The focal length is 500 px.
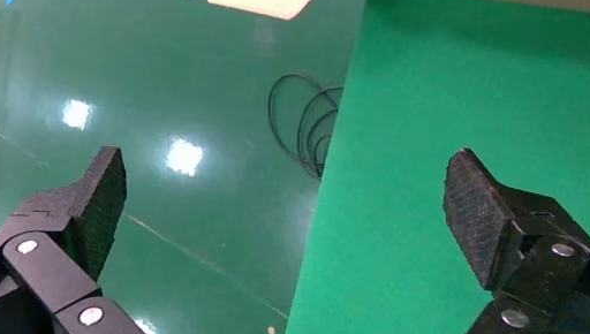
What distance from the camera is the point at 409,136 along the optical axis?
0.291 meters

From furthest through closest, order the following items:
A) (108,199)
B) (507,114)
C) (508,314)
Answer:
(507,114) → (108,199) → (508,314)

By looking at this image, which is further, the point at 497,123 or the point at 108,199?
the point at 497,123

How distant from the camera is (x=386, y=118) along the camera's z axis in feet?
0.979

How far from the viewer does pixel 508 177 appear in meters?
0.262

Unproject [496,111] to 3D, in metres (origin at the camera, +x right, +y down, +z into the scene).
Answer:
(0.102, -0.029, 0.264)

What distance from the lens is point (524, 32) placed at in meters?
0.255

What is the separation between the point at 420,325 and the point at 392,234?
52mm

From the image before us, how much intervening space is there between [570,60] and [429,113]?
72 millimetres

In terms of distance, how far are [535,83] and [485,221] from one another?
14.6cm

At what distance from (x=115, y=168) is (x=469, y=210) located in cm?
10.4

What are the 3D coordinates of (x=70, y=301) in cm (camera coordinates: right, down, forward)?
(-4.1, 2.4, 8.9)

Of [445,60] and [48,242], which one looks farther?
[445,60]

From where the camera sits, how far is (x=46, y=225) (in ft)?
0.368

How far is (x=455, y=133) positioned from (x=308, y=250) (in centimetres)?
12.0

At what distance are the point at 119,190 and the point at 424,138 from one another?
18.6cm

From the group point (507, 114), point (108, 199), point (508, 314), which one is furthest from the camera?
point (507, 114)

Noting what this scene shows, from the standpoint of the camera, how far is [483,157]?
268 mm

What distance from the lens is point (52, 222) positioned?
0.370 ft

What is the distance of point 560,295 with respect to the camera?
9.7 centimetres

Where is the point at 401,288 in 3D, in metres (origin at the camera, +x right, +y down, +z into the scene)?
(0.060, 0.069, 0.296)

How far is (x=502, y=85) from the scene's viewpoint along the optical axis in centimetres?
26.2

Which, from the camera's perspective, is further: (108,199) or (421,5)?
(421,5)
